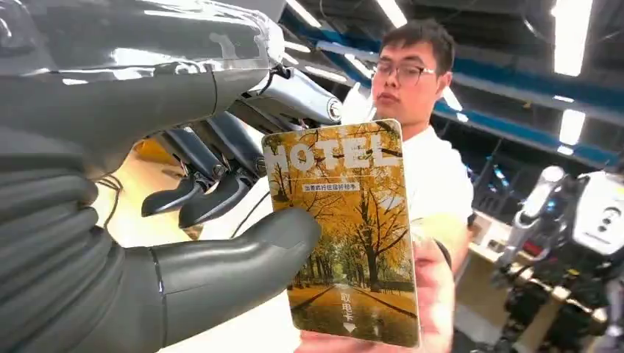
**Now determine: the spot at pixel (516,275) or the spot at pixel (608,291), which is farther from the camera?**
The spot at pixel (516,275).

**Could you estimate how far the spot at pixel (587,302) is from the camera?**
About 4.7 feet.

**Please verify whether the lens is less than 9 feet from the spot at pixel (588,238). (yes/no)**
Yes.

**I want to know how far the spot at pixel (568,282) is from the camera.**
About 4.8 feet.

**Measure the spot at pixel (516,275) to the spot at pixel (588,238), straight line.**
About 1.3 feet.

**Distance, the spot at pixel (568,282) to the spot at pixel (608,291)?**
About 0.4 feet.

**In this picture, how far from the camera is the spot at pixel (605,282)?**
About 4.6 feet.

